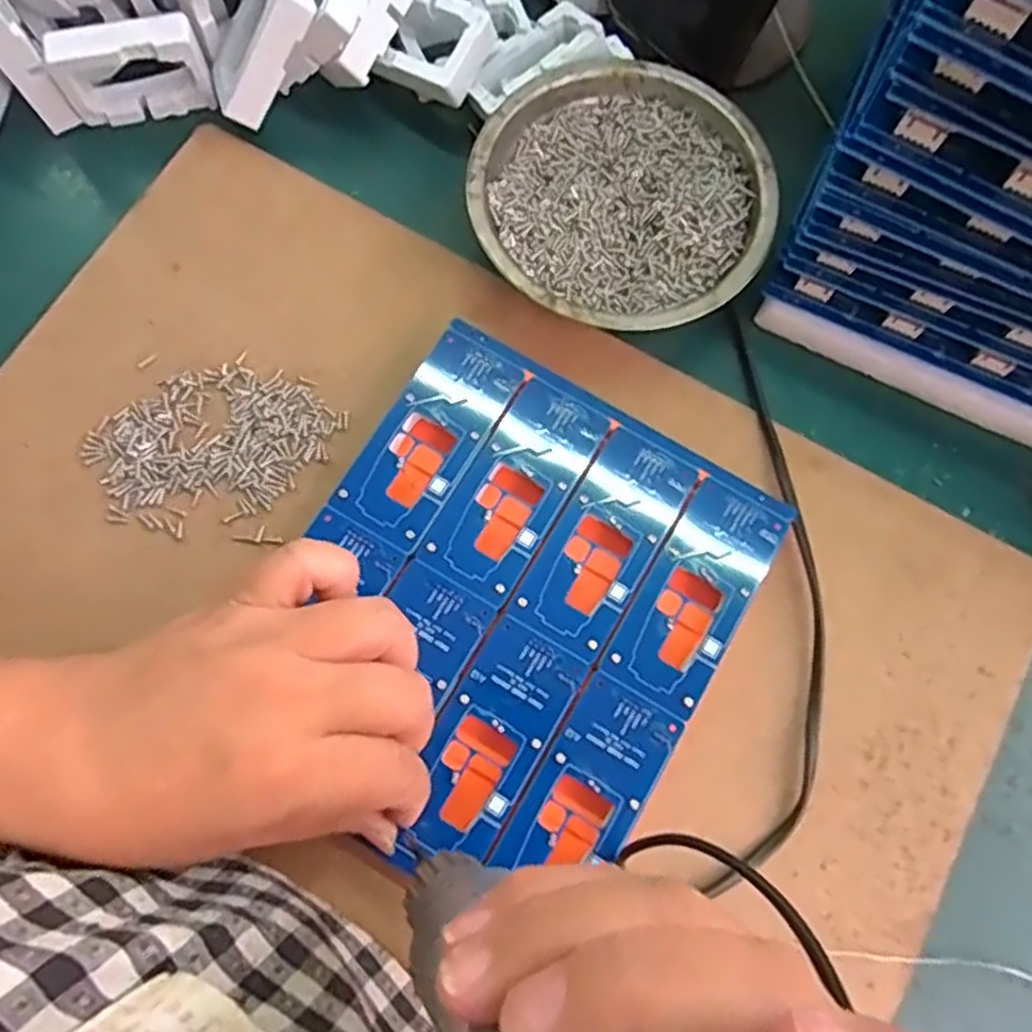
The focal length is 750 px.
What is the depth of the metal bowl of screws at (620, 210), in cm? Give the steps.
Endpoints: (464, 193), (779, 193)
Actual size ≈ 13.8 cm
Apparent size = 779 - 464 = 315 px
Distance from the camera = focal length * actual size / apparent size = 750 * 13.8 / 315 = 32.9 cm
